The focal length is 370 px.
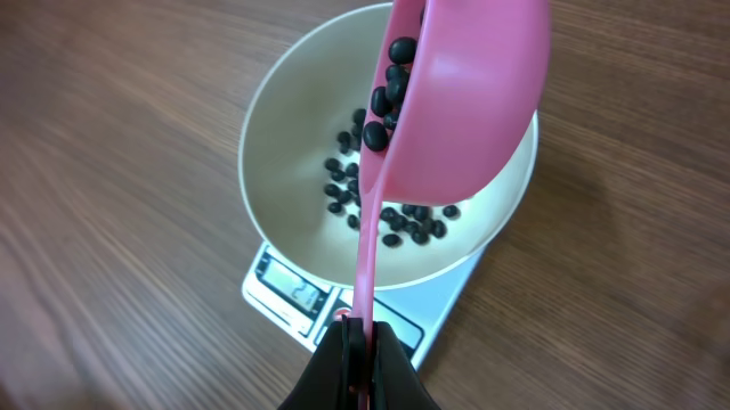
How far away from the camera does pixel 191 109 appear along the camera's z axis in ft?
1.29

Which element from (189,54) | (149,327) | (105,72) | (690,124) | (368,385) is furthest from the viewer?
(105,72)

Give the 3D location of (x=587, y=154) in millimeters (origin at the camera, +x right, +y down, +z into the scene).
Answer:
(161, -36, 261)

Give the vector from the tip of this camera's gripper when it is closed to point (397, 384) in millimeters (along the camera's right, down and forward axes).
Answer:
(6, -5, -33)

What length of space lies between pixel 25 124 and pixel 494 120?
24.34 inches

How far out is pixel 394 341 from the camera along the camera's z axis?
0.08 meters

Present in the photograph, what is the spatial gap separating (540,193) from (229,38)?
34.7 cm

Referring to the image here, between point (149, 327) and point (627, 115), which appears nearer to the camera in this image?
point (627, 115)

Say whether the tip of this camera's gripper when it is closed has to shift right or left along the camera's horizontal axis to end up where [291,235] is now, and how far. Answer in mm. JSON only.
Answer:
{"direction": "left", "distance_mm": 43}

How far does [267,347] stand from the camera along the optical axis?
30.4 centimetres

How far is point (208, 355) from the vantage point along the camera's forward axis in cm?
32.0

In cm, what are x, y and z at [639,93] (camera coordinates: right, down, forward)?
(19.6, -7.8, 25.8)

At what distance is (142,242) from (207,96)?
165 millimetres

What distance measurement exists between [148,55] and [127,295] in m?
0.28

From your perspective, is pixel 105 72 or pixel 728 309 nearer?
pixel 728 309

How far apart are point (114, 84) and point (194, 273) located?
0.895 ft

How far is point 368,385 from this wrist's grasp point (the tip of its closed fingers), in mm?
16

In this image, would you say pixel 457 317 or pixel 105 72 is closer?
pixel 457 317

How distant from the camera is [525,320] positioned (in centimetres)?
25.0

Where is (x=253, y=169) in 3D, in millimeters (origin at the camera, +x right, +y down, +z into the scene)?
(-67, -22, 231)

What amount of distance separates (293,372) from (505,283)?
17.7 cm

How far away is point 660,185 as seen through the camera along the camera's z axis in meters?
0.24

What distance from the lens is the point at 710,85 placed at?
246 millimetres

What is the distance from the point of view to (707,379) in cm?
21.4

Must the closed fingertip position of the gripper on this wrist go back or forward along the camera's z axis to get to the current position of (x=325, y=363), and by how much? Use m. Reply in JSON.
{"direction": "back", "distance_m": 0.027}

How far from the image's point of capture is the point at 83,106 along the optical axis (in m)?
0.45

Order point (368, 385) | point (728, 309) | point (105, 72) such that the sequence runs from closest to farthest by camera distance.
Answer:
point (368, 385) → point (728, 309) → point (105, 72)
